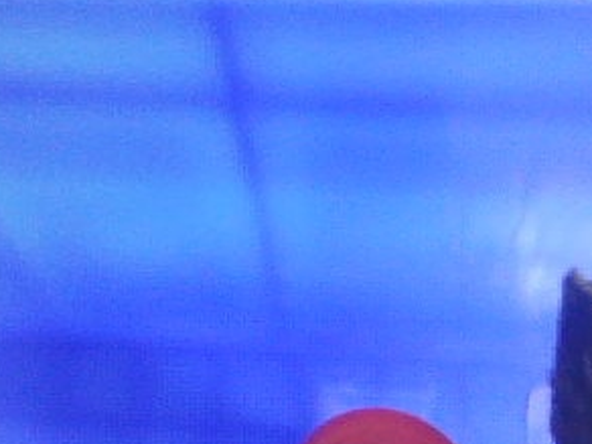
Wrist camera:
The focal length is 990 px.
The depth at the spot at x=92, y=116 is 7.4 in.
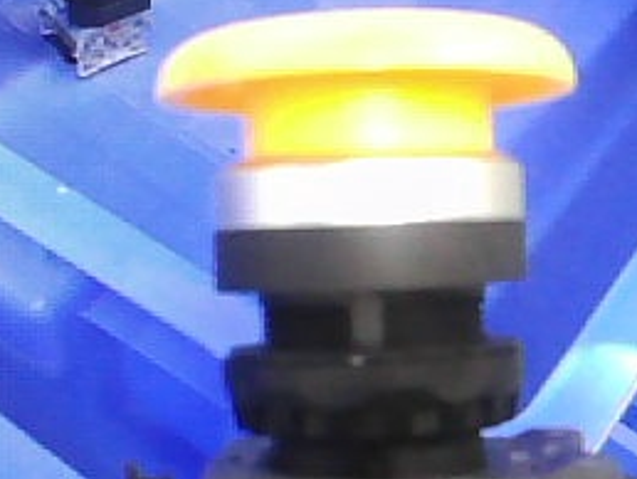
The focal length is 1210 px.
The depth at the spot at x=485, y=450 is 4.3 in.
